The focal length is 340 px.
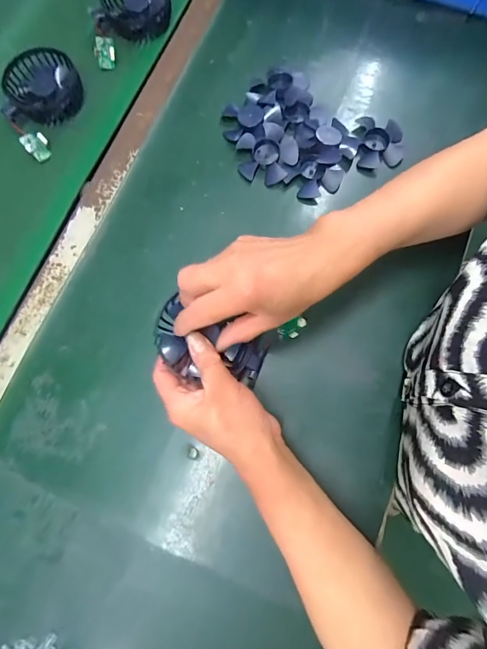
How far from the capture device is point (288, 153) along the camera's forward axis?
1.332 feet

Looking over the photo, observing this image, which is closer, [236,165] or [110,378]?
[110,378]

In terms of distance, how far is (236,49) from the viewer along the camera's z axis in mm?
449

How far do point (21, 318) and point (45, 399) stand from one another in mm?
95

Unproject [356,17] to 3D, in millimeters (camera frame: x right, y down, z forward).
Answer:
(154, -416, 465)

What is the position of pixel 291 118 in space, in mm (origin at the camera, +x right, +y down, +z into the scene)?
(59, -253, 422)

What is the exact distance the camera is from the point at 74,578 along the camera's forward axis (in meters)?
0.319

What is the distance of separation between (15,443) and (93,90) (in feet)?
1.433

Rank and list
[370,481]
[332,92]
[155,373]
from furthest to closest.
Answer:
1. [332,92]
2. [370,481]
3. [155,373]

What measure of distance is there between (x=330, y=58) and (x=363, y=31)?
6.7 centimetres

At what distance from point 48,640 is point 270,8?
75.7 centimetres

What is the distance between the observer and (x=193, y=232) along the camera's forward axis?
39.6cm

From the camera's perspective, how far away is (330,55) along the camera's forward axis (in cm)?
44.7

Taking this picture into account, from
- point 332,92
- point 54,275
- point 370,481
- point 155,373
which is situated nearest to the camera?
point 155,373

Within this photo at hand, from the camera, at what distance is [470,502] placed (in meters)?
0.206

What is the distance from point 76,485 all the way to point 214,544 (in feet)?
0.484

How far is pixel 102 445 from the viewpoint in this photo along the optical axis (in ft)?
1.131

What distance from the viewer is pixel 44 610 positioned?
1.024 ft

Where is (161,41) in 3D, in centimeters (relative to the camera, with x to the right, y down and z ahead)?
(-11.1, -38.1, 46.4)

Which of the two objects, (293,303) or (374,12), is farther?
(374,12)

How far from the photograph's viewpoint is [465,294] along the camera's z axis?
247 millimetres

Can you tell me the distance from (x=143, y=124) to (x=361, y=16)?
0.333 meters
